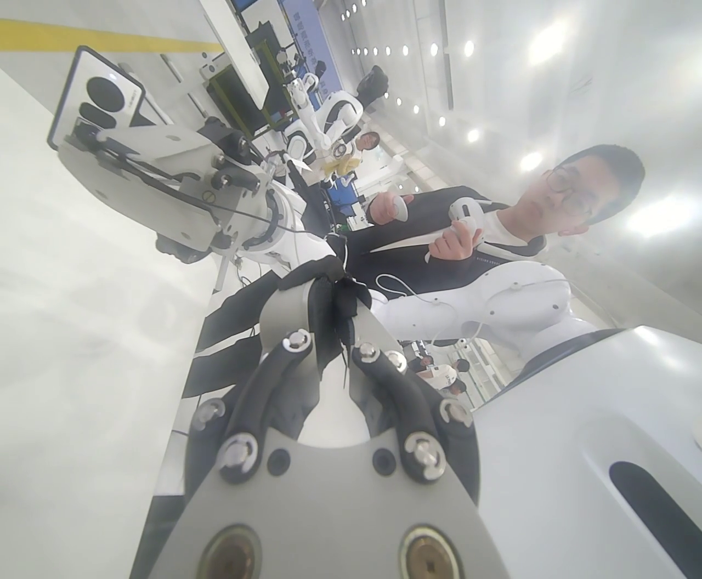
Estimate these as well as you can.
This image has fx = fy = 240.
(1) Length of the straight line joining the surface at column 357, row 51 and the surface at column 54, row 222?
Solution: around 7.42 m
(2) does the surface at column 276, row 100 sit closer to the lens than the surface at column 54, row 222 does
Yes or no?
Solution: no
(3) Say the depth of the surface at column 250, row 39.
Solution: around 2.41 m
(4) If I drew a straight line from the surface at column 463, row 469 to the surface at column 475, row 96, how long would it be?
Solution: around 6.11 m
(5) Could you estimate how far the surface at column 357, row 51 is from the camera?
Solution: around 5.52 m
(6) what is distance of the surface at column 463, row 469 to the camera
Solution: around 0.06 m
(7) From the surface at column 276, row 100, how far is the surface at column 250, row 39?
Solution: around 0.51 m
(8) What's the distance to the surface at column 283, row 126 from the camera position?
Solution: around 3.14 m
